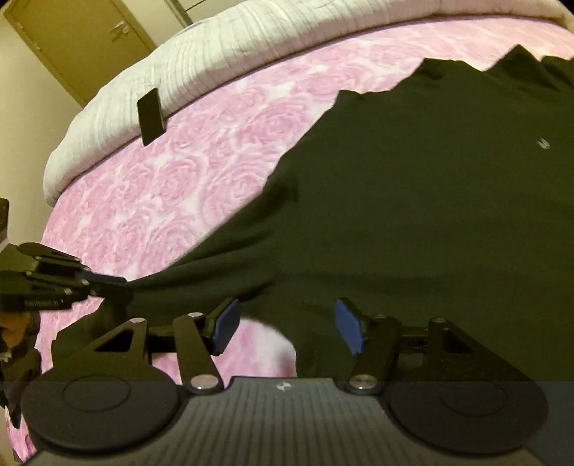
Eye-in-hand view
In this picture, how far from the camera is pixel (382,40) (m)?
0.442 meters.
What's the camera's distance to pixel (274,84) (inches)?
18.7 inches.
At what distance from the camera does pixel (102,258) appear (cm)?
42.5 centimeters.
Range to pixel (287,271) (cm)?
25.0 centimeters.
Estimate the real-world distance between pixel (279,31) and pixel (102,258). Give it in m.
0.632 meters.
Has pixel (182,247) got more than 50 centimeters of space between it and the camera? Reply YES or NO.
NO.
